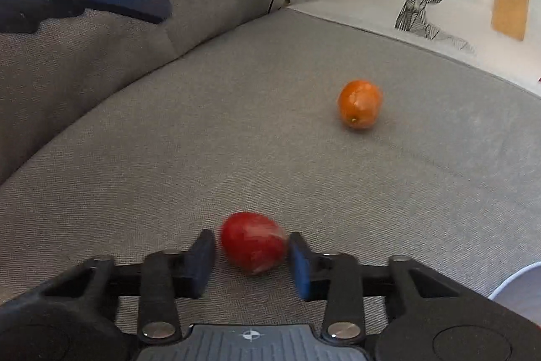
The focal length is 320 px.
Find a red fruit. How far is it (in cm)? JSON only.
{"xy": [253, 242], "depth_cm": 13.7}
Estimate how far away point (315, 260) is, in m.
0.10
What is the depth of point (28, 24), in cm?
9.4
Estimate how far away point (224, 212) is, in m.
0.19
